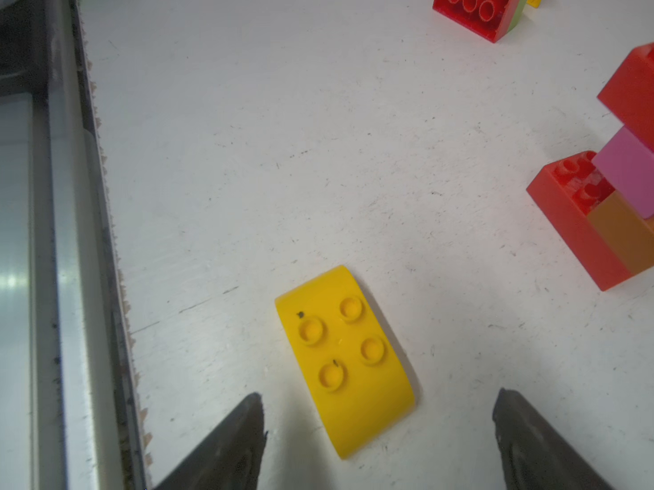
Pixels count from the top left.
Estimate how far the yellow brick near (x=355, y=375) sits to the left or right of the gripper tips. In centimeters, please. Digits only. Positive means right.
-0.5
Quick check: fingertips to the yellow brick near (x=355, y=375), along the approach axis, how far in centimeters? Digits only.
0.9
